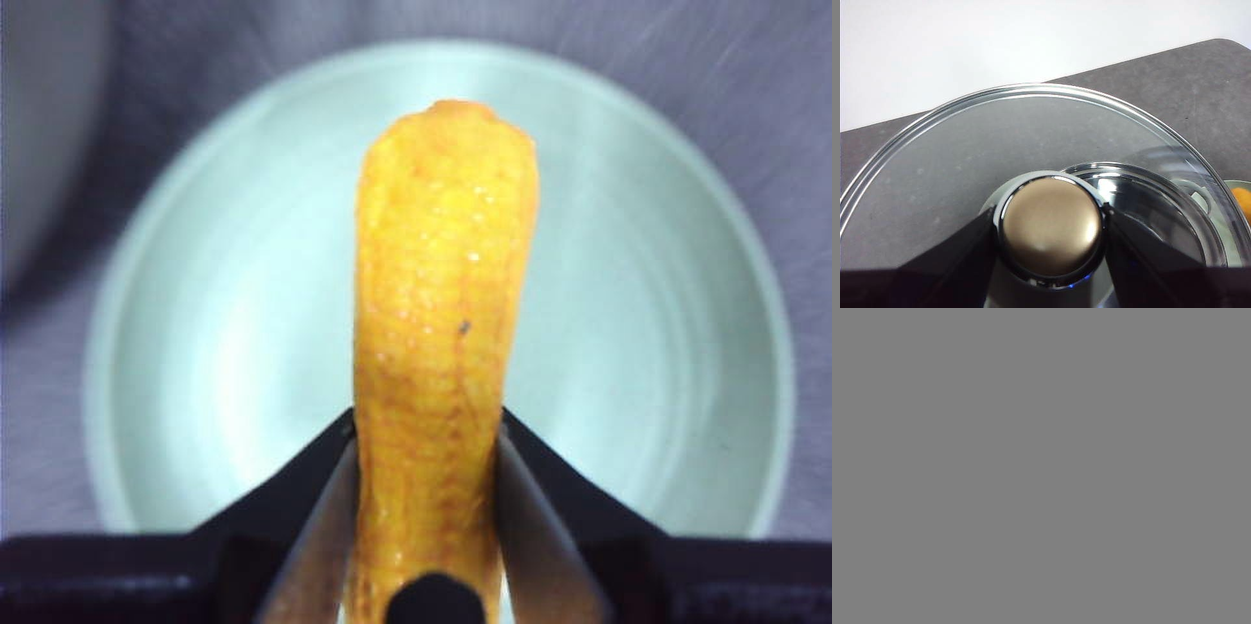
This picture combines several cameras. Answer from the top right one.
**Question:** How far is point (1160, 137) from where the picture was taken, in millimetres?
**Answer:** Depth: 203 millimetres.

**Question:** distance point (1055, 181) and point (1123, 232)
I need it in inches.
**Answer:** Close to 1.2 inches.

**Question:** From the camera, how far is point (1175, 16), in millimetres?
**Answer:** Roughly 818 millimetres.

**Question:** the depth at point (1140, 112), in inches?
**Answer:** 8.2 inches from the camera.

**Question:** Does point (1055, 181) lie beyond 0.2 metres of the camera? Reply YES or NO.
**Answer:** NO

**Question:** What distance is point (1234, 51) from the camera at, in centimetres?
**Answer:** 88.6 centimetres or so.

